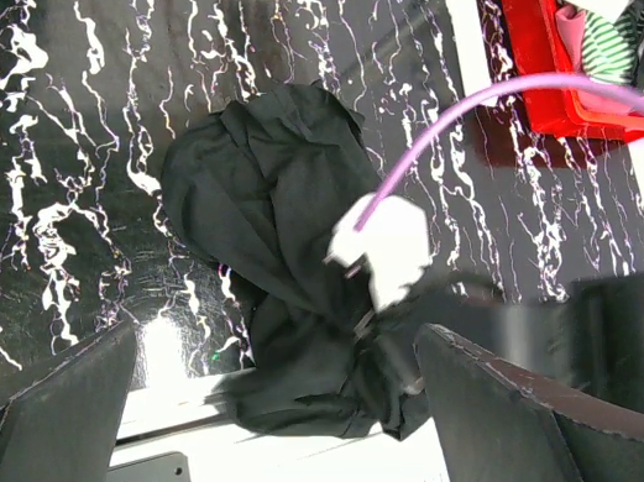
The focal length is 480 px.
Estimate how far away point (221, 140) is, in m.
0.441
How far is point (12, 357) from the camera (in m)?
0.354
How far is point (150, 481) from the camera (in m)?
0.375
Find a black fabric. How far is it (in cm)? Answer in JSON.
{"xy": [261, 181], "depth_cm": 44.1}
